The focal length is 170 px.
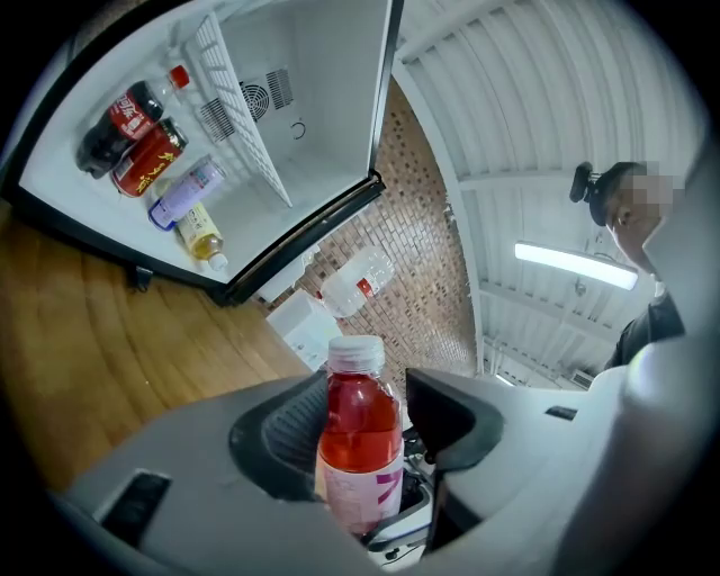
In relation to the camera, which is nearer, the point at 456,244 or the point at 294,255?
the point at 294,255

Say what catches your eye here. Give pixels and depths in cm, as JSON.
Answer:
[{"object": "bottle", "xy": [360, 433], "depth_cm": 9.1}]

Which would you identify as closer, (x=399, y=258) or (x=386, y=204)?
(x=386, y=204)

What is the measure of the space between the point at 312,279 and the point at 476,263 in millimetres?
2535

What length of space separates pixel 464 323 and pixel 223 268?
3037 mm

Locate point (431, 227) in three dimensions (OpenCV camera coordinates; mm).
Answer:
(672, -560, 1579)

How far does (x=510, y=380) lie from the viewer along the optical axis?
10.517 ft

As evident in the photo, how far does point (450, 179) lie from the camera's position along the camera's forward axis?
4.968 ft

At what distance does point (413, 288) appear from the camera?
1.70 metres

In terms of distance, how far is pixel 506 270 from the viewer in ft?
6.60

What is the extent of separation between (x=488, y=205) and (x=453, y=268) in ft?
2.90

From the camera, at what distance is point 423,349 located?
2.16 metres

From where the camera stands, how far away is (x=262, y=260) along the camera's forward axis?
344 mm

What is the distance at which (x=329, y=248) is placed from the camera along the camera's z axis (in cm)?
117.5

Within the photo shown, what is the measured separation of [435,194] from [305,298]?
1530 mm

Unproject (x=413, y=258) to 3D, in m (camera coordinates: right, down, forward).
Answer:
(0.476, -0.249, 1.581)

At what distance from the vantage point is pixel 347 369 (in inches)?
4.12

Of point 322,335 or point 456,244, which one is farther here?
point 456,244
